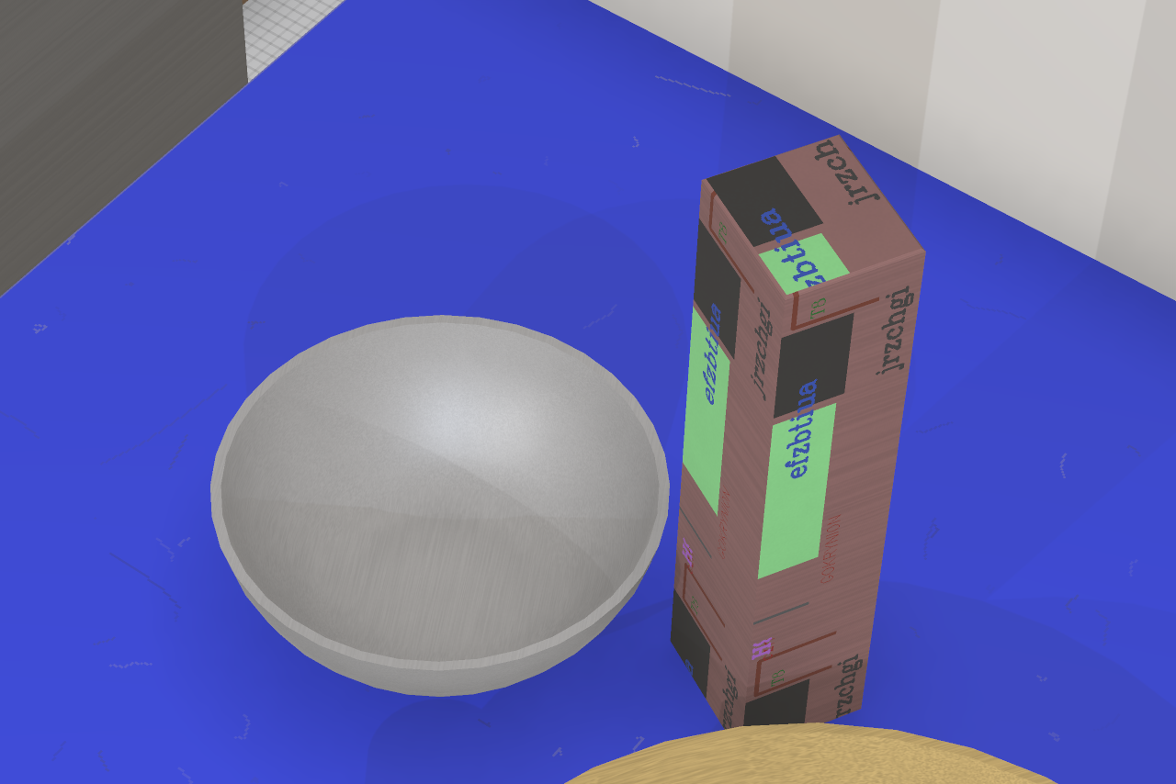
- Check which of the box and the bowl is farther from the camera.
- the bowl
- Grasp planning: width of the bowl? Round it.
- approx. 5 inches
